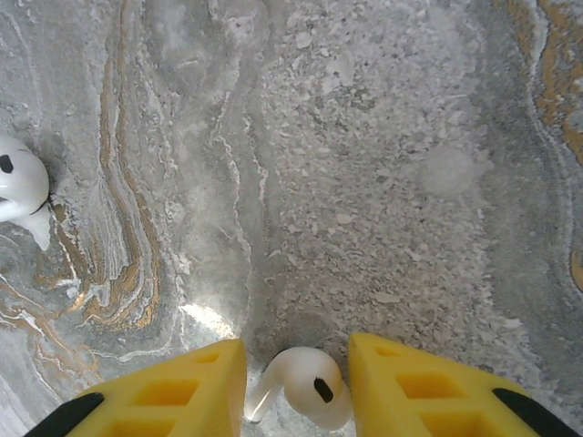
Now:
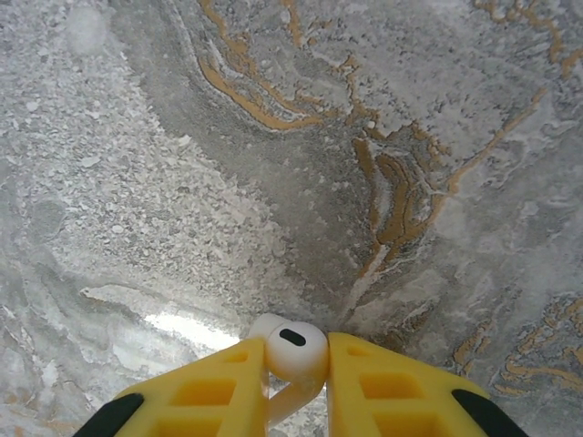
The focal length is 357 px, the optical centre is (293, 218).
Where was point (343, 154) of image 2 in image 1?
out of view
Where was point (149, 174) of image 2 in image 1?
[453, 338]
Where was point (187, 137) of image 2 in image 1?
[517, 321]
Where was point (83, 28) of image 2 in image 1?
[444, 168]
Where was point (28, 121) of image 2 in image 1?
[331, 231]
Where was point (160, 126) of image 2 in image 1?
[490, 298]
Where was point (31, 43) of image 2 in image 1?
[373, 158]
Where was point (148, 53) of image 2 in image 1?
[512, 223]
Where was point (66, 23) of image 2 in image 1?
[426, 155]
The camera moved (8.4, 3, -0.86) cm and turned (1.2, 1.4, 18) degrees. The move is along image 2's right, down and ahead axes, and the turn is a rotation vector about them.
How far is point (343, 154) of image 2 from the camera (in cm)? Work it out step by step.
Match in image 1: out of view, so can't triangulate
Depth by eye ~ 8.7 cm
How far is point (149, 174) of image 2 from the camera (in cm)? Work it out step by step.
Match in image 1: (453, 338)
Lens distortion: small
With the camera's turn undone = (453, 338) rotated by (-1.2, -1.4, -18) degrees = (474, 291)
Parallax in x = 474 - 149 = 325 px
Pixels from centre = 474 - 293 = 181 px
Depth = (focal length * move right - pixels from centre * move ahead) / parallax = (357 * 8.4 - 181 * (-0.86)) / 325 = (2998.8 - (-155.66)) / 325 = 3154.46 / 325 = 9.7 cm
